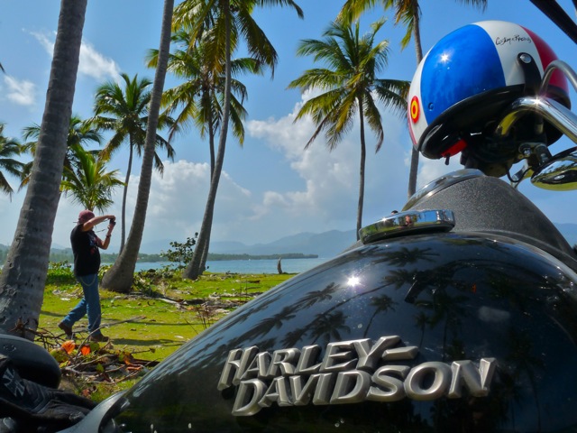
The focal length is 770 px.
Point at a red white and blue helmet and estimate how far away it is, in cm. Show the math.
Position in the image: (476, 84)
Endpoints: (409, 129), (543, 41)
Apparent size = sqrt((543 - 409)**2 + (129 - 41)**2) = 160 px
Actual size ~ 25.0 cm
Depth = focal length * actual size / apparent size = 770 * 25.0 / 160 = 120.3 cm
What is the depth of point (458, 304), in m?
0.887
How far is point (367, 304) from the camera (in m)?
0.900
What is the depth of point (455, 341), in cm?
87.5
